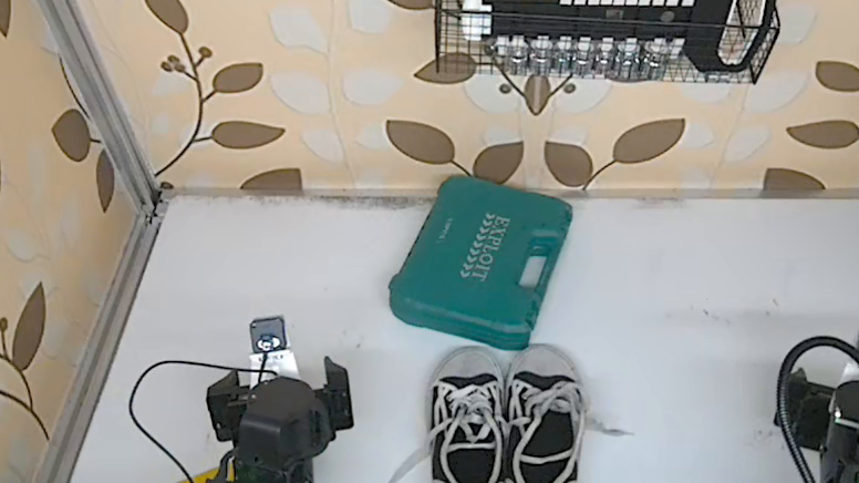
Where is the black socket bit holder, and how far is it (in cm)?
(717, 18), 85.6 cm
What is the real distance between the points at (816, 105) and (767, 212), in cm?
17.4
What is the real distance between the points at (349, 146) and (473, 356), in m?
0.39
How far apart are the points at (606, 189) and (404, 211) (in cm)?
31.3
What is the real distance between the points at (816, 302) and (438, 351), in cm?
51.4
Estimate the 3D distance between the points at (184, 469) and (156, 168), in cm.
67.0
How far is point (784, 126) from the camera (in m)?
1.17
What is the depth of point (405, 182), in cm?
121.8
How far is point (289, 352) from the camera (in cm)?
78.9
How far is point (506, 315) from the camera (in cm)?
103.7
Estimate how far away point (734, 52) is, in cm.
86.2
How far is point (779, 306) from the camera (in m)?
1.10
